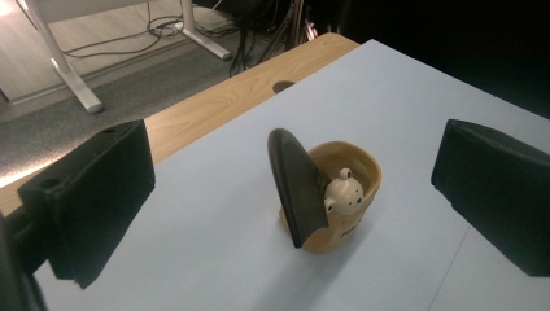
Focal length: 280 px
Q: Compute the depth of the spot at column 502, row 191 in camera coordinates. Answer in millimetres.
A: Approximately 66 millimetres.
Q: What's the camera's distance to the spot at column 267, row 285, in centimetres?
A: Approximately 24.8 centimetres.
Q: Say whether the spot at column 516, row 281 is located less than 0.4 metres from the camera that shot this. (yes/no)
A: Yes.
